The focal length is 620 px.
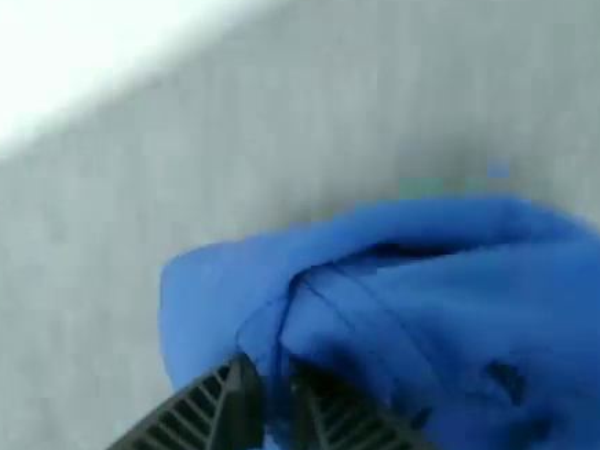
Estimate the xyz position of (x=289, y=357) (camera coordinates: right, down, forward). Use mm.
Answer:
(-2, 29, 134)

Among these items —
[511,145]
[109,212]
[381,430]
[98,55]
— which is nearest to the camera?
[381,430]

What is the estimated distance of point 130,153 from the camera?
1.351 ft

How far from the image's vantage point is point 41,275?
15.08 inches

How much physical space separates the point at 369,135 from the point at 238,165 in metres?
0.083

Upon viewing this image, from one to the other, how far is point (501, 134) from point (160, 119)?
0.713ft

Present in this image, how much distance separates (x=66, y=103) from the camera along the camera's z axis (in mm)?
442

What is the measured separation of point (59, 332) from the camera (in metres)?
0.364

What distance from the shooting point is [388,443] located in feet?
0.327

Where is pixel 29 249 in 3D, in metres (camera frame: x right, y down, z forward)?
(-0.170, 0.016, 0.394)

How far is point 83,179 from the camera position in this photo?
410 millimetres

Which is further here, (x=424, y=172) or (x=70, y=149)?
(x=70, y=149)

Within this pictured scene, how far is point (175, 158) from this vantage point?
0.403 meters

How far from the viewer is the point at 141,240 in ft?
1.248

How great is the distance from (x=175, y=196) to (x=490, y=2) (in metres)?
0.234

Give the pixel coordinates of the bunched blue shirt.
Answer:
[463,333]

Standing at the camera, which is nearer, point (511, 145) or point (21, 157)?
point (511, 145)

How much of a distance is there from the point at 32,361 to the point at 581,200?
0.320m
